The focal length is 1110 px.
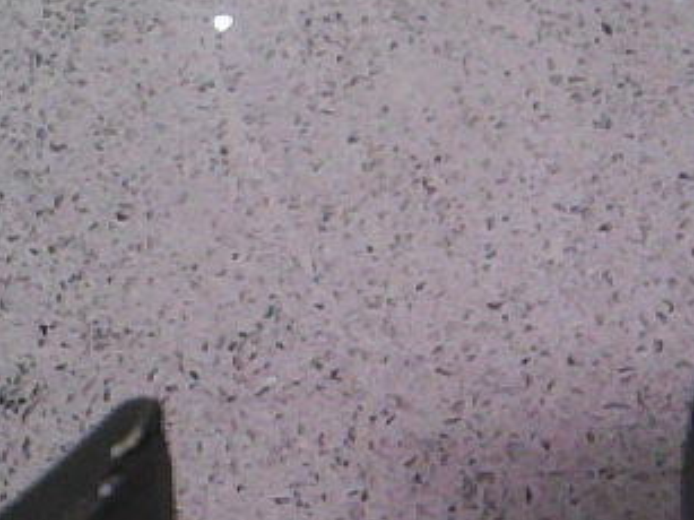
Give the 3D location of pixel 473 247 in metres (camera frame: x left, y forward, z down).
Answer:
(-0.028, 0.244, -0.003)

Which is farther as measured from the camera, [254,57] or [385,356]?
[254,57]

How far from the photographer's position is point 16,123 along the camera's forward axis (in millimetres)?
271

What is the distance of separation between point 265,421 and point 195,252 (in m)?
0.042

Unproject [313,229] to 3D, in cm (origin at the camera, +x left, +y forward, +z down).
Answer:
(0.8, 25.1, -0.7)

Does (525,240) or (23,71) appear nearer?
(525,240)

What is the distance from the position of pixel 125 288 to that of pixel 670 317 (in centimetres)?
11.8

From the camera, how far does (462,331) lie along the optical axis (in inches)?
9.33

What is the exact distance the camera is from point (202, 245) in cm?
25.3

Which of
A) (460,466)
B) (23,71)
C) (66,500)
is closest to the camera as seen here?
(66,500)

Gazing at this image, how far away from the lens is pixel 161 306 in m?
0.248

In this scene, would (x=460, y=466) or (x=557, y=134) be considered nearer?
(x=460, y=466)

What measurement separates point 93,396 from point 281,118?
2.95 inches

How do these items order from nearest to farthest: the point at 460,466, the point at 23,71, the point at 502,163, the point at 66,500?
the point at 66,500 → the point at 460,466 → the point at 502,163 → the point at 23,71

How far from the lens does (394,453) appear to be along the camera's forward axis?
23.0 centimetres

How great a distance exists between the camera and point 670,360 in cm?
22.9

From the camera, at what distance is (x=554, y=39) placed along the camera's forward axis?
0.261 m

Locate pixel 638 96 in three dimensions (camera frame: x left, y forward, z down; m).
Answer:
(-0.068, 0.252, -0.038)

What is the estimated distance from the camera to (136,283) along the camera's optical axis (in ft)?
0.824

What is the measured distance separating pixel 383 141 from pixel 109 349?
0.076 meters

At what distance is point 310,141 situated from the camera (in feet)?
0.850

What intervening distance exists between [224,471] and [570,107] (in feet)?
0.364
